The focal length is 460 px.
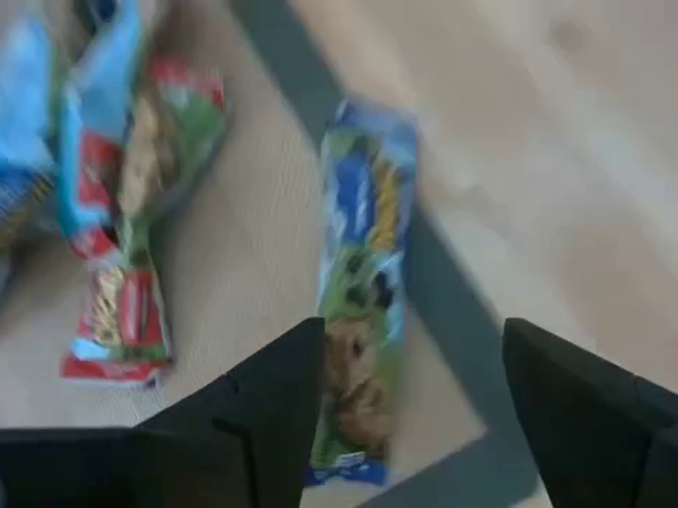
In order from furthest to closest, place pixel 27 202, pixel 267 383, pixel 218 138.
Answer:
pixel 218 138, pixel 27 202, pixel 267 383

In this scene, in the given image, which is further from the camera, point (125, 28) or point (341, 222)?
point (125, 28)

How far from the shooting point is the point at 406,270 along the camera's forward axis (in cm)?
17.7

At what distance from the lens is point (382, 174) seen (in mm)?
158

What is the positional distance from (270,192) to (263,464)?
0.143 metres

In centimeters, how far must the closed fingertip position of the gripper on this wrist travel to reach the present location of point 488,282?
7.1

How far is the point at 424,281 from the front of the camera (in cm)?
17.4

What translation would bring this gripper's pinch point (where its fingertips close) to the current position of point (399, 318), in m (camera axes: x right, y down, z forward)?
(0.003, 0.004, 0.053)

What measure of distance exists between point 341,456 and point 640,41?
183 millimetres

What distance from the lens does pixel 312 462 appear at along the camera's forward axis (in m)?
0.153

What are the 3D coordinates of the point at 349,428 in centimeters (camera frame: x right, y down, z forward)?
(0.4, 5.9, 15.4)

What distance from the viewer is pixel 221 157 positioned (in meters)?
0.204

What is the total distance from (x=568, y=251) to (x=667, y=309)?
0.038m

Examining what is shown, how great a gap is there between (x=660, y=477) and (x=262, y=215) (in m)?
0.166

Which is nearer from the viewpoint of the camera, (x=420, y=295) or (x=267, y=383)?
(x=267, y=383)

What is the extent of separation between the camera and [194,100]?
19.0cm

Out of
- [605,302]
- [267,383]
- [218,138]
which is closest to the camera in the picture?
[267,383]

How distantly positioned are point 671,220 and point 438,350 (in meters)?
0.094

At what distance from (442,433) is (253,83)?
164 mm

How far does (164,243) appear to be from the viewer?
20.8 cm

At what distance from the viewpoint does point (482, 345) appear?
166 mm

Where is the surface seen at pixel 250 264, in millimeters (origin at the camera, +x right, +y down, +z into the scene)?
(-37, 4, 196)

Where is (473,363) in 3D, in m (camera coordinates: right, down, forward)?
(0.050, 0.040, 0.166)

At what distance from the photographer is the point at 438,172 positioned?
177mm

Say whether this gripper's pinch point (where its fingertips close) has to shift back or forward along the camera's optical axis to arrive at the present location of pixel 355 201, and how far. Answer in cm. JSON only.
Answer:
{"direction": "forward", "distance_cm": 4.7}

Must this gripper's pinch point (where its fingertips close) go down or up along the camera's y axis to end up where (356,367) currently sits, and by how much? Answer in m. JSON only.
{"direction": "down", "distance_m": 0.019}
